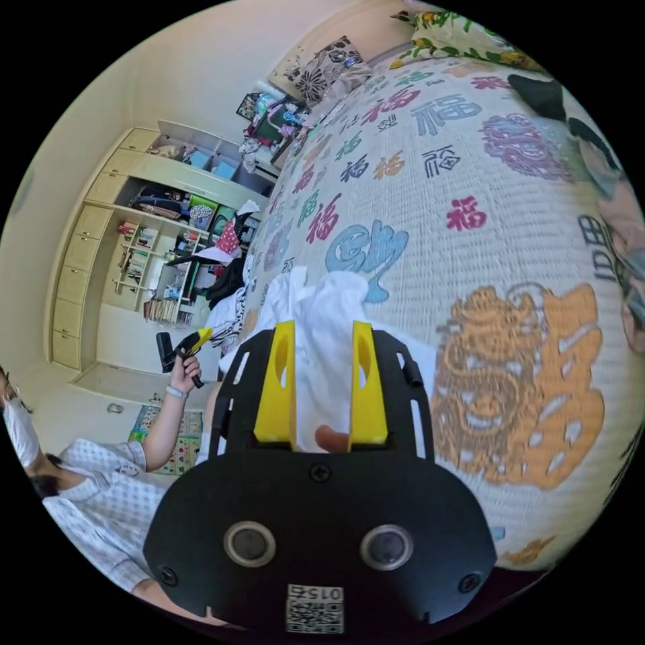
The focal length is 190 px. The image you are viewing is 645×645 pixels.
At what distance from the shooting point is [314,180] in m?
0.485

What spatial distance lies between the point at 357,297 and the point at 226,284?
709 millimetres

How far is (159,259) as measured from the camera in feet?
6.635

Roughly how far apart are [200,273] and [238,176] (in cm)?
159.1

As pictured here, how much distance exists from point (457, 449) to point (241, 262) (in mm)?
940

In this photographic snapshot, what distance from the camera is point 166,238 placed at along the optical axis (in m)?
2.036

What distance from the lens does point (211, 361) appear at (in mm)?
2758

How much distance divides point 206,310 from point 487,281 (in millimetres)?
2628

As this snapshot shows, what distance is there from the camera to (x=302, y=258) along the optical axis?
40.9cm

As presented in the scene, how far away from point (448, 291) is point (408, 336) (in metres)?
0.062

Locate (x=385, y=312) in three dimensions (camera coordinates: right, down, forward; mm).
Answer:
(73, -18, 219)

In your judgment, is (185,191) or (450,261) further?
(185,191)

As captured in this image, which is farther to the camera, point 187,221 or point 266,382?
point 187,221

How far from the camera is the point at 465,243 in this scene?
0.153 m

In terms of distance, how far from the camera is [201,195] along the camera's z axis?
1.805 m

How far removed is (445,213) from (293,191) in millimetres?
633

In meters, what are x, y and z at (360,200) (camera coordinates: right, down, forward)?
(0.065, -0.226, 0.291)

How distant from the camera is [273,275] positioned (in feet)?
1.778

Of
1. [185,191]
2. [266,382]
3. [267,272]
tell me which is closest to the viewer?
[266,382]

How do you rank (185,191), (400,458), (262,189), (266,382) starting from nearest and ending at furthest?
(400,458) → (266,382) → (185,191) → (262,189)

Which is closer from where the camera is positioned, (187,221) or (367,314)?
(367,314)

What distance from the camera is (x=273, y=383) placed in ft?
0.254

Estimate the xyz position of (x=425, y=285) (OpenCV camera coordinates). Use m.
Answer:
(0.109, -0.046, 0.185)
